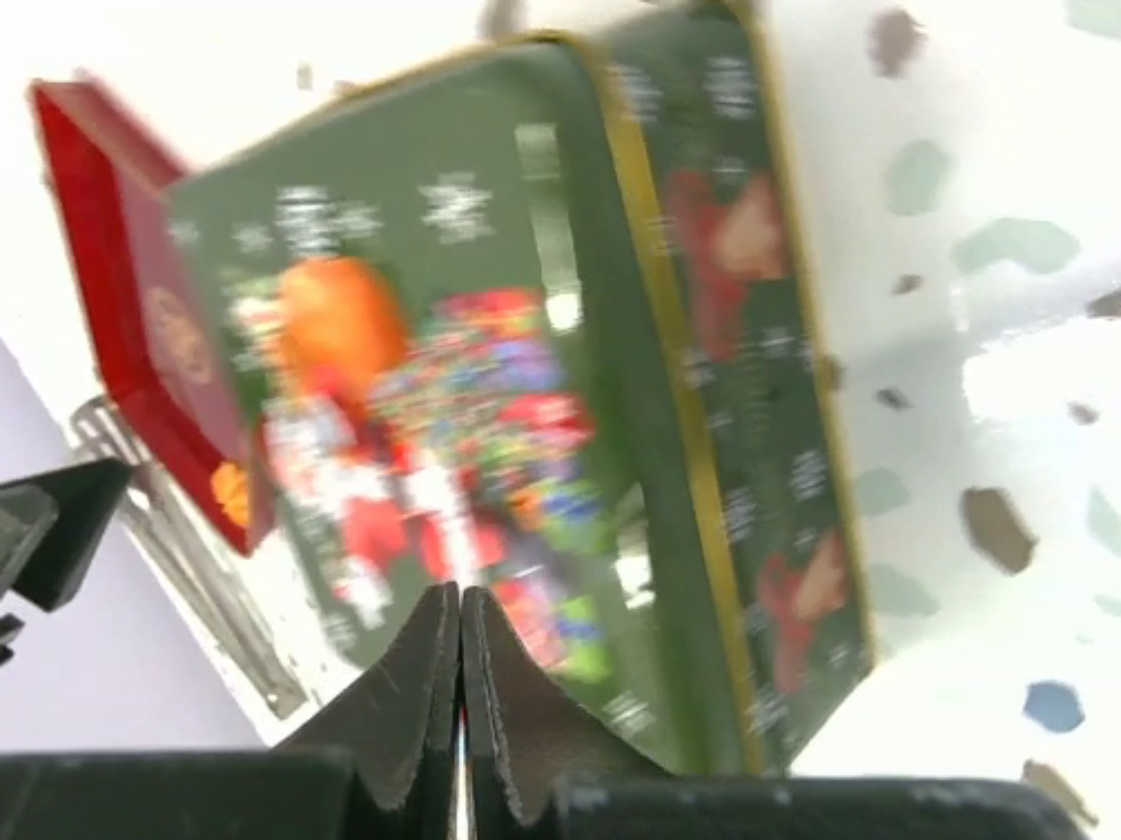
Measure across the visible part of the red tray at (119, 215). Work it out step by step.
Actual size: about 24.7 cm
Edges: (94, 82), (205, 514)
Size in the image = sqrt((205 - 94)^2 + (514 - 82)^2) = 446 px
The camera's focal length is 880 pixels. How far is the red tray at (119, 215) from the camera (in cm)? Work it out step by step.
Depth = focal length * actual size / size in the image = 880 * 24.7 / 446 = 48.7 cm
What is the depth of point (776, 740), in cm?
19.2
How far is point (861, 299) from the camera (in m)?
0.17
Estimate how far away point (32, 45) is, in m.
0.42
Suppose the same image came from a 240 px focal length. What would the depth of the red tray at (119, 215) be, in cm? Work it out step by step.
Depth = focal length * actual size / size in the image = 240 * 24.7 / 446 = 13.3 cm
